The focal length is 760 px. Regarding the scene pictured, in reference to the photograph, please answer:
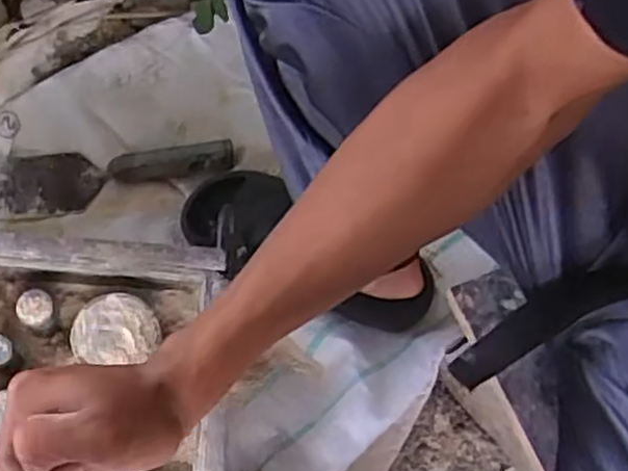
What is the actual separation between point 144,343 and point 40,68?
0.39m

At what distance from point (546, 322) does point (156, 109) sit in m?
0.50

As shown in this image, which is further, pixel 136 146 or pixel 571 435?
pixel 136 146

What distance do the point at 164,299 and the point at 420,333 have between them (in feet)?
0.85

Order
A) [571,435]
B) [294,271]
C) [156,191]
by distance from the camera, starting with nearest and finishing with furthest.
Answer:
[294,271]
[571,435]
[156,191]

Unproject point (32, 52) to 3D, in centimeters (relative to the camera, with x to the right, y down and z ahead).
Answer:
(-31.4, -20.6, 82.5)

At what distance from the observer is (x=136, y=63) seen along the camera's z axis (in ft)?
2.75

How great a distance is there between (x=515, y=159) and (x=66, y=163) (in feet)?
1.80

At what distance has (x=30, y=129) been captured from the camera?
80.1 centimetres

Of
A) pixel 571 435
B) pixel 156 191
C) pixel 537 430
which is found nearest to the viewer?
pixel 571 435

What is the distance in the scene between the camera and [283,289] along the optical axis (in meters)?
0.37

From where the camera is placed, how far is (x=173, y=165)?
799 millimetres

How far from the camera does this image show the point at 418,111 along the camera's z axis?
381 mm

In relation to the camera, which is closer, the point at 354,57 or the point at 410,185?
the point at 410,185

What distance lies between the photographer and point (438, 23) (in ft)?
1.49

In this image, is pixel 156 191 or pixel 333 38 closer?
pixel 333 38

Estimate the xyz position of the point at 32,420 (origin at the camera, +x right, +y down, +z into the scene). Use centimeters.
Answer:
(-12.2, 8.1, 31.4)

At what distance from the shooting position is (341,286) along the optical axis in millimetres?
385

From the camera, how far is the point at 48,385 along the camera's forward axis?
33.0 cm

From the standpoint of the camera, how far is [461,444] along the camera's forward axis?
75.2 centimetres

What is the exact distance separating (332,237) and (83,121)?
0.53 metres

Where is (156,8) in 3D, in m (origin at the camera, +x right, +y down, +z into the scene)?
(-0.186, -0.267, 0.892)

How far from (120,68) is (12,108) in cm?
12.7
